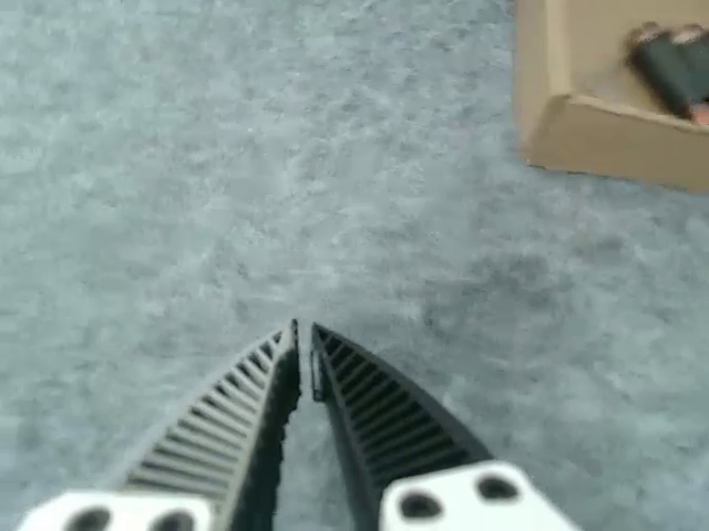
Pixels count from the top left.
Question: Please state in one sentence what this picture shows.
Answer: The picture shows the dark, ribbed fingers of a gripper above a mottled grey surface, with part of an open box holding dark items at the upper right.

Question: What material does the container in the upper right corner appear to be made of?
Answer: It appears to be made of cardboard.

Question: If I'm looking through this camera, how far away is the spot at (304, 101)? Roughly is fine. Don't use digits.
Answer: two hundred six millimetres

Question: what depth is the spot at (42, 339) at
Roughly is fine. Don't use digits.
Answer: one hundred seventy-three millimetres

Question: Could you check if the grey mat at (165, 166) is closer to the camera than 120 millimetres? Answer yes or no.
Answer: no

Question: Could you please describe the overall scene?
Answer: Two dark, ribbed gripper fingers with white parts at their bases extend from the bottom of the image, their tips close together above a mottled grey surface. In the upper right corner, part of an open tan box is visible with dark and copper-coloured items inside. The rest of the surface is largely empty, and the image is somewhat blurry.

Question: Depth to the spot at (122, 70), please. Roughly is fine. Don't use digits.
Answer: two hundred fifteen millimetres

